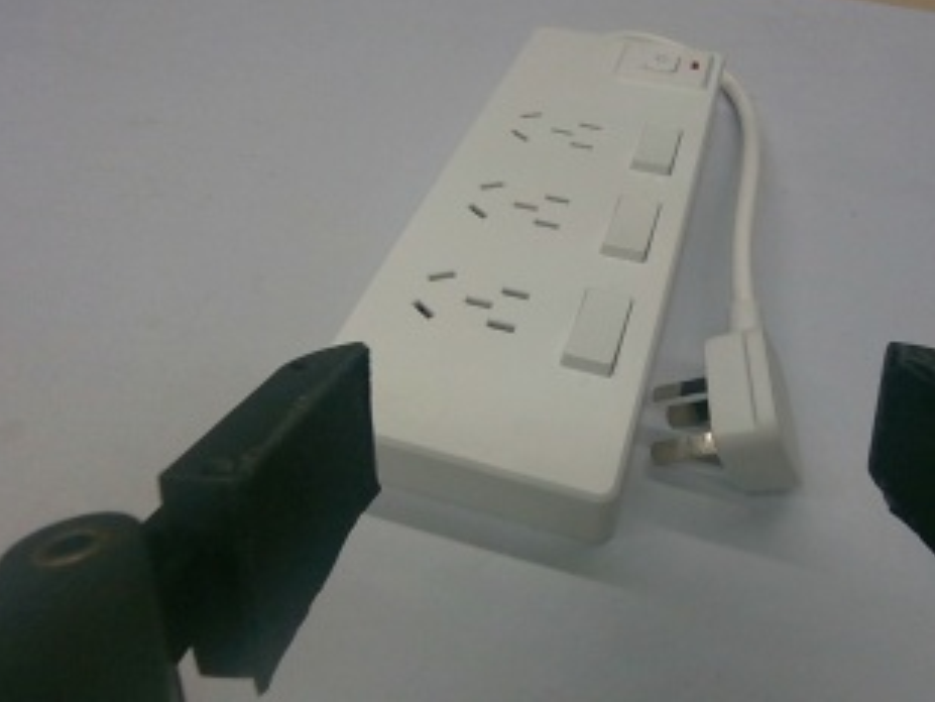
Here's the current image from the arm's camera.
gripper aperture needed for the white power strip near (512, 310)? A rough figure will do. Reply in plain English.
The width across the white power strip near (512, 310) works out to 8 cm.
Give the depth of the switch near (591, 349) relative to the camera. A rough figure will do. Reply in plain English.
The picture puts the switch near (591, 349) at a depth of 18 cm.
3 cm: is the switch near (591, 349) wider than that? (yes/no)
No.
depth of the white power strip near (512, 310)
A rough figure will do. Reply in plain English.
Along the camera's viewing axis, the white power strip near (512, 310) is 19 cm out.
